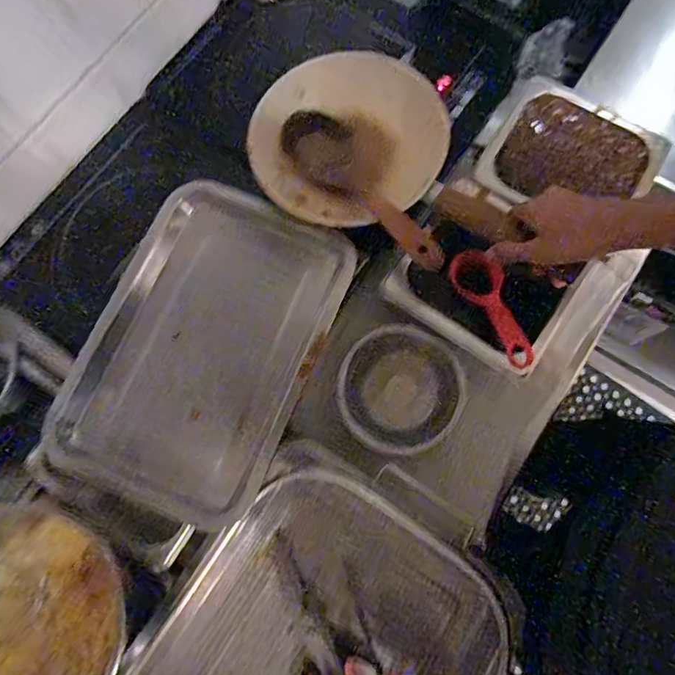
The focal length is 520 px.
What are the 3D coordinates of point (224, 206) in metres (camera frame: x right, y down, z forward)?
(-0.120, -0.140, 0.554)

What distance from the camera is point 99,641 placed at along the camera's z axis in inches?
19.83

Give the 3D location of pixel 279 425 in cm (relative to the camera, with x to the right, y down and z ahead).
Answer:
(-5.7, 8.9, 53.1)

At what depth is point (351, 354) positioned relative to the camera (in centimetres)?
55.4

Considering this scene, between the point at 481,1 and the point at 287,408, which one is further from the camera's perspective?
the point at 481,1

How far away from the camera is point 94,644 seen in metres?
0.501

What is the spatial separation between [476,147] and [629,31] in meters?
0.580

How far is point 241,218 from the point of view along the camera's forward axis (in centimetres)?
55.6

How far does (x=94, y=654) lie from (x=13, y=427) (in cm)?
22.2

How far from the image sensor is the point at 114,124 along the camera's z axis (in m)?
0.596

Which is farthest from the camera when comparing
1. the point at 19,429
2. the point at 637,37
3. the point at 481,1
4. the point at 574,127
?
the point at 481,1

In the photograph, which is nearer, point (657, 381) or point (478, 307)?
point (478, 307)

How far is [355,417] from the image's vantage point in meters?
0.545

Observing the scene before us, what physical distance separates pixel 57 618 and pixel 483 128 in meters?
0.695

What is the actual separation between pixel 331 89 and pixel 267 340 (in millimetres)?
284

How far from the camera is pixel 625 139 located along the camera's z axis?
55.5cm

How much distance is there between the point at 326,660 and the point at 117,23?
2.227ft

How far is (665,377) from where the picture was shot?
46.30 inches

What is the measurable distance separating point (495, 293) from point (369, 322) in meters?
0.135

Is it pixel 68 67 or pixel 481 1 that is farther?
pixel 481 1

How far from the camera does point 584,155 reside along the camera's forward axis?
0.554 m

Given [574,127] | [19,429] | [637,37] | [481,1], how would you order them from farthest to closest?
[481,1] > [637,37] > [574,127] > [19,429]

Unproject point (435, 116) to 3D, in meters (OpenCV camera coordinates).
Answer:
(0.106, -0.238, 0.543)
